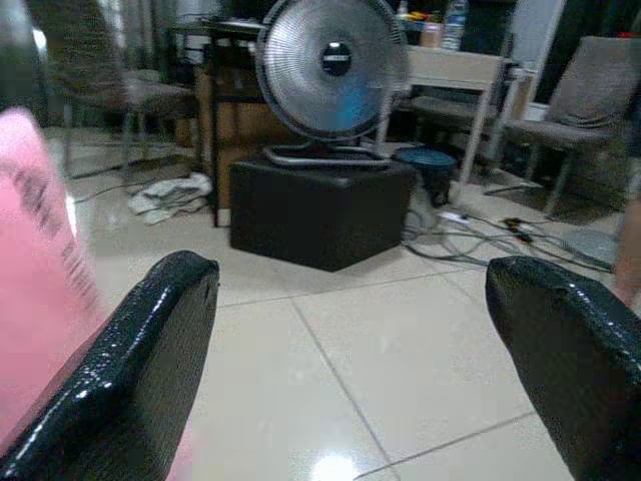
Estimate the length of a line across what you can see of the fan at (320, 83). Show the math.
True span ≈ 43.9 cm
Edges: (259, 83), (407, 83)
Apparent span = 407 − 259 = 148 px
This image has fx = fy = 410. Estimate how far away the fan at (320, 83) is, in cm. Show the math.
Distance = focal length × true span ÷ apparent span = 410 × 43.9 ÷ 148 = 121.6 cm
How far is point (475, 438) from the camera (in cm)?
80.0
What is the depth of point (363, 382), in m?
0.894
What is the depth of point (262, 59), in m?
1.161
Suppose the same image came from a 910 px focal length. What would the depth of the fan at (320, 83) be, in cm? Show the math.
Distance = focal length × true span ÷ apparent span = 910 × 43.9 ÷ 148 = 269.9 cm
